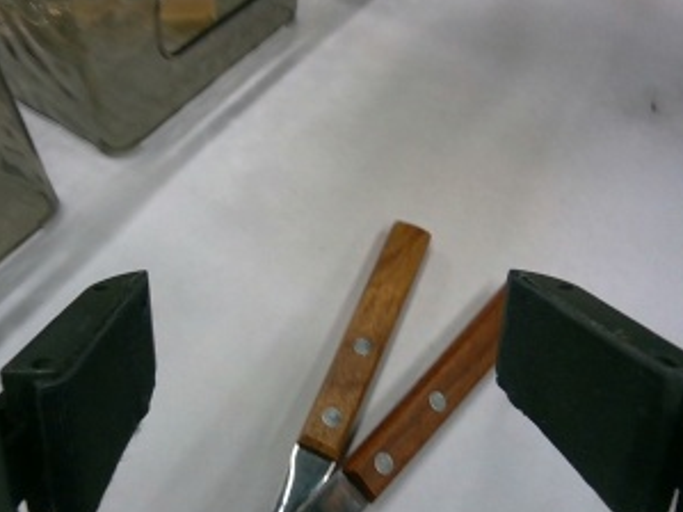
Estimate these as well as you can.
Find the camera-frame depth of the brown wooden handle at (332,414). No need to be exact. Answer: around 15 cm
